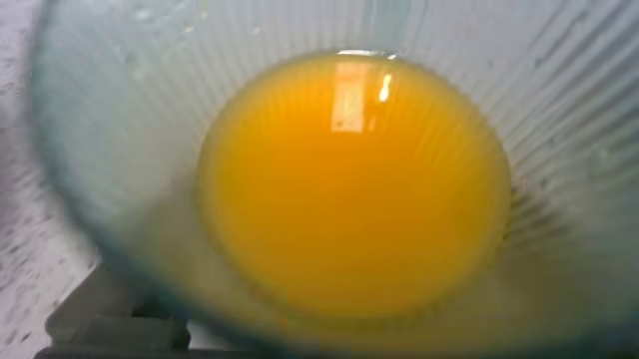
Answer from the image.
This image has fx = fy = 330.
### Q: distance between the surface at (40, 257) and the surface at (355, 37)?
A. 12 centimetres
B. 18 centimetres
B. 18 centimetres

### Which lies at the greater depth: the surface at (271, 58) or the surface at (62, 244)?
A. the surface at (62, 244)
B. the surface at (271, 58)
B. the surface at (271, 58)

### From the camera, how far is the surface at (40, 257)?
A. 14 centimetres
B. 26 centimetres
A. 14 centimetres

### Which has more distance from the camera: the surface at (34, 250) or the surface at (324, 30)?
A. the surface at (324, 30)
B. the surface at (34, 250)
A. the surface at (324, 30)

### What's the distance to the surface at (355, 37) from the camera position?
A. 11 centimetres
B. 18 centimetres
B. 18 centimetres

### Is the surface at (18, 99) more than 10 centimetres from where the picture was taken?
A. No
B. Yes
B. Yes

